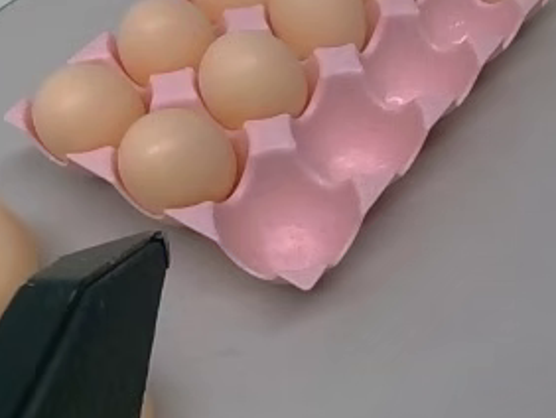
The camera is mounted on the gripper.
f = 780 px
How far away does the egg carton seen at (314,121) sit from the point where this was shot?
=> I'd estimate 0.292 meters.
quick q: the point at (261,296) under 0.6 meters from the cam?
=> yep
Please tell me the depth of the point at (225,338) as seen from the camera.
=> Depth: 0.258 meters.
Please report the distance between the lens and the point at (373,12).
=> The point at (373,12) sits about 0.321 meters away.
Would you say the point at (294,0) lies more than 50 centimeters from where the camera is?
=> nope
